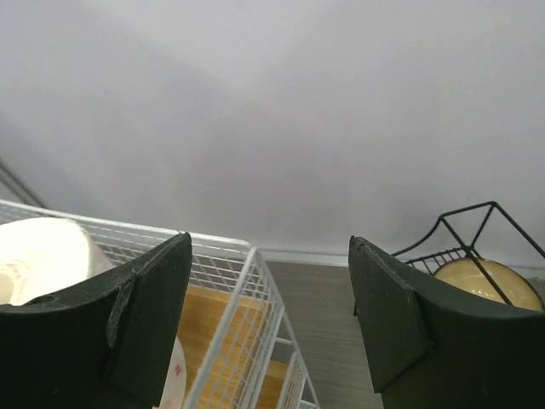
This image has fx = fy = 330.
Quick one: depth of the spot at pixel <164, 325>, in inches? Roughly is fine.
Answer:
5
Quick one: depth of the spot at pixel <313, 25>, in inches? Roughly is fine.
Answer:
16
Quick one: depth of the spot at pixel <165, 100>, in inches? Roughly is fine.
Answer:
21
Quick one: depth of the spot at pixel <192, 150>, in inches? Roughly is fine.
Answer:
24
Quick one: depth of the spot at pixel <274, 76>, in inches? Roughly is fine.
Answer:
19
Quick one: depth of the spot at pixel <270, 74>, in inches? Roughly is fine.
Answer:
18
